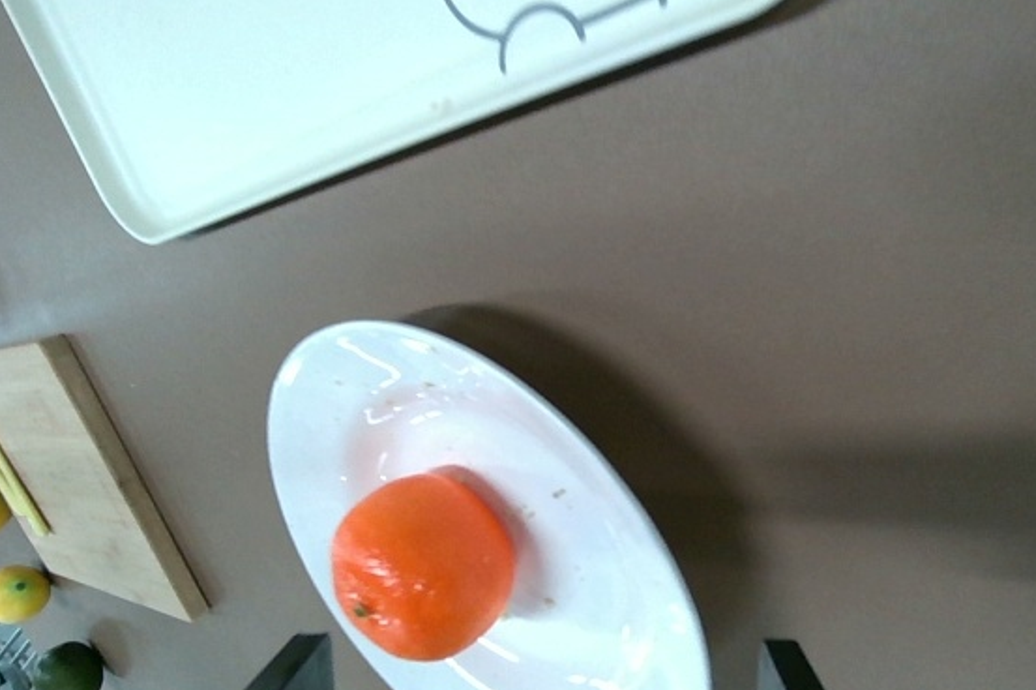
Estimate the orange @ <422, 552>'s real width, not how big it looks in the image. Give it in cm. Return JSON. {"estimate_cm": 6.2}
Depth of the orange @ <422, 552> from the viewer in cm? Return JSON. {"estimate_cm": 25.0}
